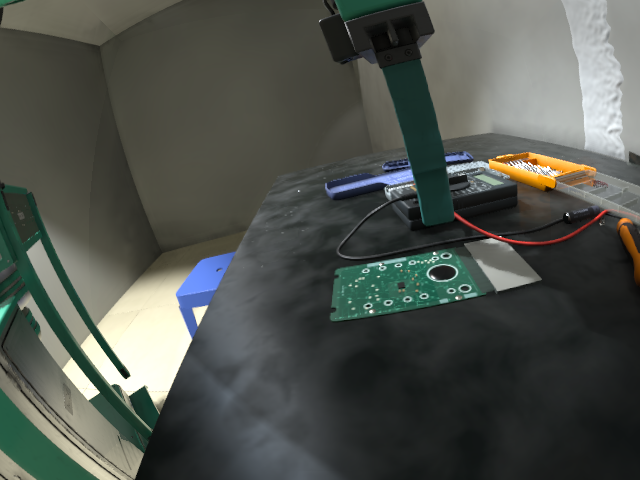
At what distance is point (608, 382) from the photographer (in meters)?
0.072

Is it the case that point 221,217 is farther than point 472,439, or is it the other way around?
point 221,217

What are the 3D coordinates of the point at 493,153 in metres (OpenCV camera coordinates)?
(0.323, -0.161, 0.467)

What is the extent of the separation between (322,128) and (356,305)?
8.546 ft

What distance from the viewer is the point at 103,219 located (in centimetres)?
211.1

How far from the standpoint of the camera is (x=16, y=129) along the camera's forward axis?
1156 mm

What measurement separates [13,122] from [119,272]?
62.46 inches

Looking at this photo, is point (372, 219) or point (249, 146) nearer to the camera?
point (372, 219)

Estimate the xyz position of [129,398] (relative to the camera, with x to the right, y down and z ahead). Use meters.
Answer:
(-0.745, 0.620, 0.866)

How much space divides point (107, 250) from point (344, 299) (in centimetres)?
267.2

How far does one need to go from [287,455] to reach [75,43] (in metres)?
3.433

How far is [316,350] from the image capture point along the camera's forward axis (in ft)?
0.500

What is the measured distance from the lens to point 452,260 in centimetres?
19.5

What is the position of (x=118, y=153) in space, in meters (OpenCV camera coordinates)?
(-2.057, -0.883, 2.428)

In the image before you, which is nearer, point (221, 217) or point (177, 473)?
point (177, 473)

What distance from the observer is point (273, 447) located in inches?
3.98

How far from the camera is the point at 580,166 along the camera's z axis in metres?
0.261

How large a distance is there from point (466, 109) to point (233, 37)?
236.2cm

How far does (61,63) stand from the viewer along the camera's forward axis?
1.534 metres

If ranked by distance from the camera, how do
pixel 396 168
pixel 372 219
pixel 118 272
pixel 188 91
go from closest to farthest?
pixel 372 219, pixel 396 168, pixel 118 272, pixel 188 91

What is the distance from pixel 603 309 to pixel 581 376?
0.053 metres

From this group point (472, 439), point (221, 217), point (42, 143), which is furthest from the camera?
point (221, 217)

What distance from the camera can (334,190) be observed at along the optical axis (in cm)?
45.2
